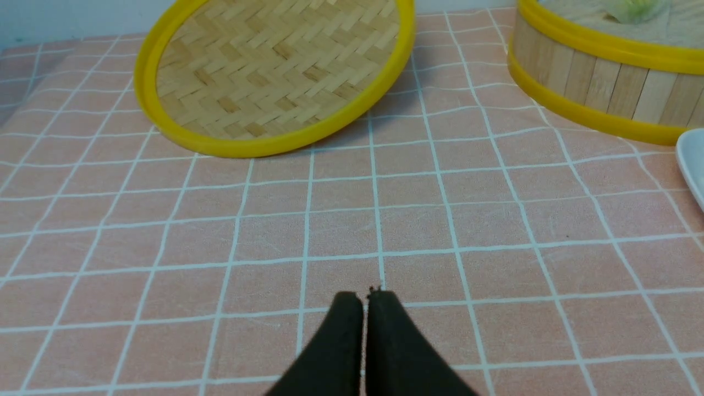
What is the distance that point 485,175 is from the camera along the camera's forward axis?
0.344 m

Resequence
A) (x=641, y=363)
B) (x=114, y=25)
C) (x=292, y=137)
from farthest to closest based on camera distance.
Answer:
(x=114, y=25), (x=292, y=137), (x=641, y=363)

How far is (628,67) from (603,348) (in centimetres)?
19.4

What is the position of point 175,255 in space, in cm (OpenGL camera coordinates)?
(-11.3, -3.2, -31.3)

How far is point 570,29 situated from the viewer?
1.159 ft

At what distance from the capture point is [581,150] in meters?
0.356

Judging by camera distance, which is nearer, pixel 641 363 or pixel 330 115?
pixel 641 363

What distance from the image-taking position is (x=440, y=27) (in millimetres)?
515

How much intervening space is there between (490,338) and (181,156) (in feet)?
0.882

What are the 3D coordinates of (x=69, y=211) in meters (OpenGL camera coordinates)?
(-0.200, -0.005, -0.352)

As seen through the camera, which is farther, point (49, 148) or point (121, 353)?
point (49, 148)

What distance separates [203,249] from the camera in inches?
12.42

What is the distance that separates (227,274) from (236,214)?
51 mm

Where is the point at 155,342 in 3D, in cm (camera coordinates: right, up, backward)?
(-10.6, -7.4, -26.7)

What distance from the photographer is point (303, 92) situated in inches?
15.90

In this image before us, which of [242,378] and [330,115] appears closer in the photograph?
[242,378]

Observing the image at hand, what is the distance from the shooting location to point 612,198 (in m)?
0.320

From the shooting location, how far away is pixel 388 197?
336 millimetres

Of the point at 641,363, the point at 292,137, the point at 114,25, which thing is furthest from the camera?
the point at 114,25

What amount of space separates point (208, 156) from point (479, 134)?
0.690 ft

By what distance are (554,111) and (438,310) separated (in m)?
0.213

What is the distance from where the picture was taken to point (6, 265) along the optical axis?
31.6 centimetres

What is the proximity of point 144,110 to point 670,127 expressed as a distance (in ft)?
1.311
